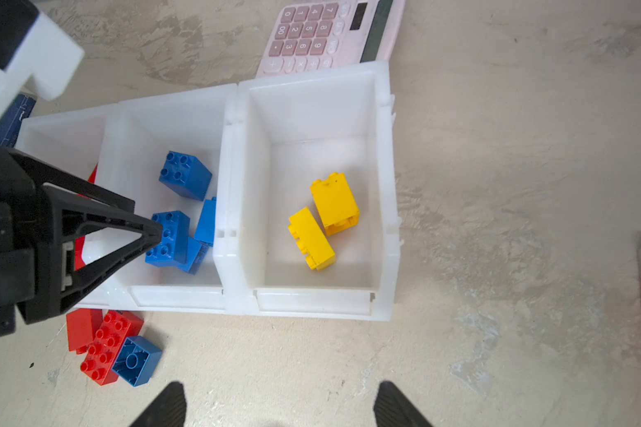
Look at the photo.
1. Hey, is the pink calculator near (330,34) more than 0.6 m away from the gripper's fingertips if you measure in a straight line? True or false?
False
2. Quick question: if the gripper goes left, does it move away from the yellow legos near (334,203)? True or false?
True
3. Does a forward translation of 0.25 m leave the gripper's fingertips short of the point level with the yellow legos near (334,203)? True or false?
False
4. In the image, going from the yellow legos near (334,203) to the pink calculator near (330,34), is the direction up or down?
Up
